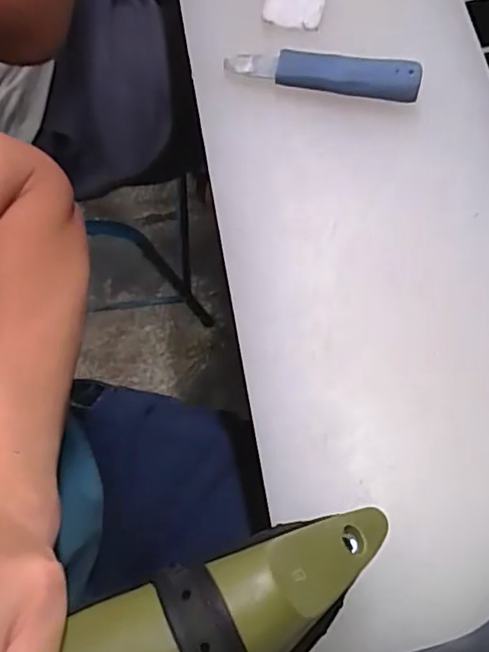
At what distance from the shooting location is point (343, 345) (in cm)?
40.7

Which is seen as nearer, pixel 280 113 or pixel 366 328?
pixel 366 328

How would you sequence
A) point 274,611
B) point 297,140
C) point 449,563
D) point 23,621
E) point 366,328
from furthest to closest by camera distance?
point 297,140 → point 366,328 → point 449,563 → point 274,611 → point 23,621

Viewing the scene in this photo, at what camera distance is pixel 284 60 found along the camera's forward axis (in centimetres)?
47.7

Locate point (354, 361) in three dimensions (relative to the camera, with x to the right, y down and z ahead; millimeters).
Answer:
(79, 25, 404)

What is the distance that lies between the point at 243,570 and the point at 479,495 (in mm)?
202

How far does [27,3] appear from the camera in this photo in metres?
0.44

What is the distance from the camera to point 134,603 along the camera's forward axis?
0.773ft

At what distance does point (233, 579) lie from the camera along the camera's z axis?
0.738 feet

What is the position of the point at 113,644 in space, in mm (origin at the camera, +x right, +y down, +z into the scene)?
(-47, 119, 221)

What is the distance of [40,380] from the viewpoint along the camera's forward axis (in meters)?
0.34

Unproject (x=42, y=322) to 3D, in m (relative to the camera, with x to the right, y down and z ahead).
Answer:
(-0.118, -0.002, 0.364)

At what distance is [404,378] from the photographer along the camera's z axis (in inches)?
15.70

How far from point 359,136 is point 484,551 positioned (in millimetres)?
313

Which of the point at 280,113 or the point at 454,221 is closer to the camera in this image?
the point at 454,221

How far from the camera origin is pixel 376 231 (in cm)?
43.1

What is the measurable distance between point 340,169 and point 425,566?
0.942 ft

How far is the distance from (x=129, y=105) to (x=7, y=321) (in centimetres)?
45.7

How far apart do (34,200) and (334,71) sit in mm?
248

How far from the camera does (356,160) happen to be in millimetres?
447

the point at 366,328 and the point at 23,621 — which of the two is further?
the point at 366,328

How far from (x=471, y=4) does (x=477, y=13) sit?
0.02m

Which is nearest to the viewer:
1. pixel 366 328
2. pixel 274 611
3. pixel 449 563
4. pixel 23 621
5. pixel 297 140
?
pixel 23 621
